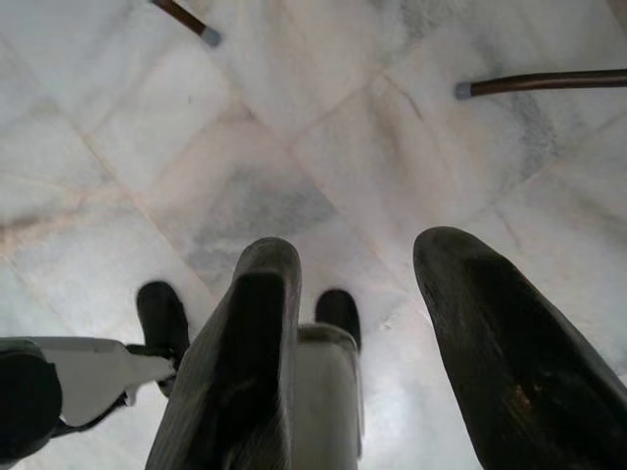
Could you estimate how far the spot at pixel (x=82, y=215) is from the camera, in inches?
Approx. 26.1in
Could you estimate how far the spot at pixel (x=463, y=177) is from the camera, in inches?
Approx. 24.6in
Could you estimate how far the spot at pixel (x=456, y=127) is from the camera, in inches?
Approx. 24.7in
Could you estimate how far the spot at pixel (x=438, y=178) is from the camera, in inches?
Approx. 24.7in
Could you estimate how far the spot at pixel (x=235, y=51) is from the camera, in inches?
Approx. 25.8in
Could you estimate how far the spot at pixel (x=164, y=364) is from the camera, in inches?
Approx. 20.7in
